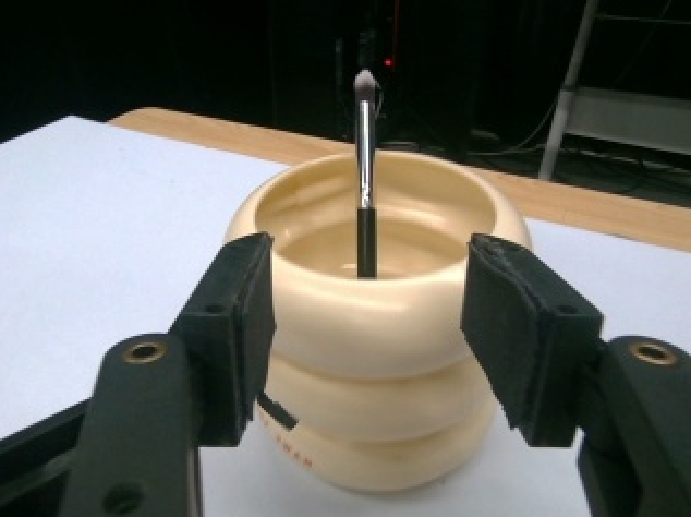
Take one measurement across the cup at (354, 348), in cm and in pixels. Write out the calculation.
True size ≈ 12.1 cm
Edges: (326, 479), (397, 153)
Size in the image = √((397 − 326)² + (479 − 153)²) = 334 px
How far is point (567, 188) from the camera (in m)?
0.39
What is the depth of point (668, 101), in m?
1.30
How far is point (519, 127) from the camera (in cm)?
169.6
